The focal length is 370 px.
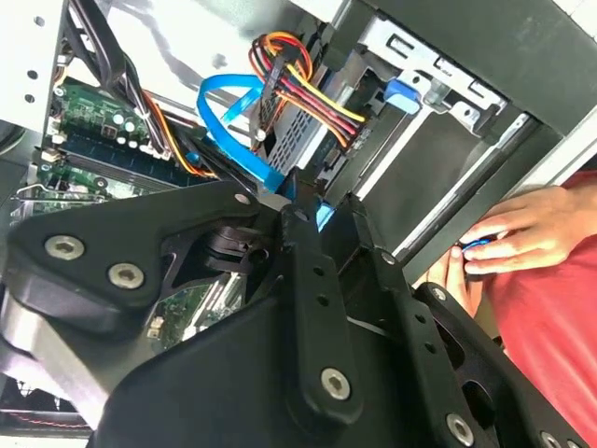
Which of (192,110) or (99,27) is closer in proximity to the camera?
(99,27)

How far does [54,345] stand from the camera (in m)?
0.066

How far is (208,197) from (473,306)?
0.514 meters

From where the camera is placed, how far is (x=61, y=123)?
0.292 metres

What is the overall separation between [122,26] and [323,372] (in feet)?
0.987

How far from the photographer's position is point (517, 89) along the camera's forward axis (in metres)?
0.163

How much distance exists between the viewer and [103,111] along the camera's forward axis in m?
0.292

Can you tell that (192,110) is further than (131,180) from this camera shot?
No

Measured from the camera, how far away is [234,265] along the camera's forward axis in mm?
116

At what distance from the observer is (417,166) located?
0.837ft

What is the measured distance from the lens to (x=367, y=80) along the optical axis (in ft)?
0.586

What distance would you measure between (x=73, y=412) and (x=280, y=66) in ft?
1.091

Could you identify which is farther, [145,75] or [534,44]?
[145,75]

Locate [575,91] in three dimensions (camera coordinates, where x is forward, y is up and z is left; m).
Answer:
(0.168, 0.060, -0.128)

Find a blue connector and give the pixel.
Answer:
(324, 217)

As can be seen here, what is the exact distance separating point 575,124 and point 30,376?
9.18 inches

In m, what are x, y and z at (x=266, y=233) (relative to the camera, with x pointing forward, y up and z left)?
(0.118, -0.004, 0.010)

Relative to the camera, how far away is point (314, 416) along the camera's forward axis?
5.9 cm
